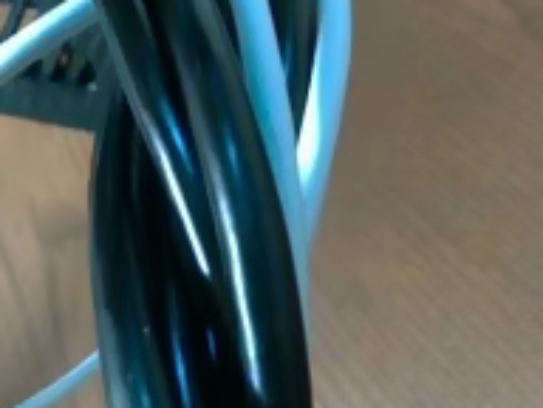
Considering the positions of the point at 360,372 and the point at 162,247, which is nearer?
the point at 162,247

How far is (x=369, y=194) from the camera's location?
0.374 metres

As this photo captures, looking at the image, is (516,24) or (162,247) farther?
(516,24)

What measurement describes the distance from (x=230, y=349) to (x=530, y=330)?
243 mm

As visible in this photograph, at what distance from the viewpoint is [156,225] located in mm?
86

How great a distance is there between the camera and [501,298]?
0.317 m

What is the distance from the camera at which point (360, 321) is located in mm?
354

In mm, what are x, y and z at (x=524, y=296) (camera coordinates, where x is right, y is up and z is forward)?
(84, -31, 312)

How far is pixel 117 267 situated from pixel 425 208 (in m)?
0.278

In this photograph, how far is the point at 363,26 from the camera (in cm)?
41.3

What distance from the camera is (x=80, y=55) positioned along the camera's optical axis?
17.9cm

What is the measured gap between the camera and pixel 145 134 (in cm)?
8.6

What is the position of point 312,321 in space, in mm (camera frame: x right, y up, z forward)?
(16, -47, 368)

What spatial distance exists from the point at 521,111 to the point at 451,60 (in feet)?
0.142

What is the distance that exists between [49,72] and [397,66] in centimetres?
23.5

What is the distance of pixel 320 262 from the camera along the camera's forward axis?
0.378m

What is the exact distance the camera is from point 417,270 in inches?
13.58

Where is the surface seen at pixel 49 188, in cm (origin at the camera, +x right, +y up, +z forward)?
(-13.2, 0.9, 53.7)

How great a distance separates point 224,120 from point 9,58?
95 mm
